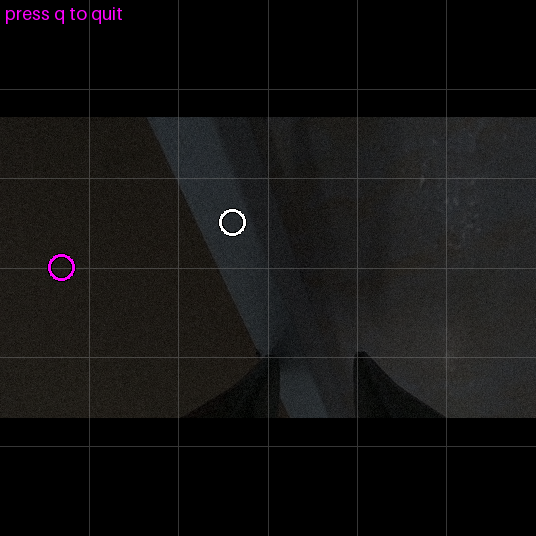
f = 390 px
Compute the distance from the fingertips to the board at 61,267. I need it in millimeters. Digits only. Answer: 105
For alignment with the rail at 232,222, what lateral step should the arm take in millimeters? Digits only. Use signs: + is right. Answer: -24
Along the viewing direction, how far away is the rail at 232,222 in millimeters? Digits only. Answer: 118
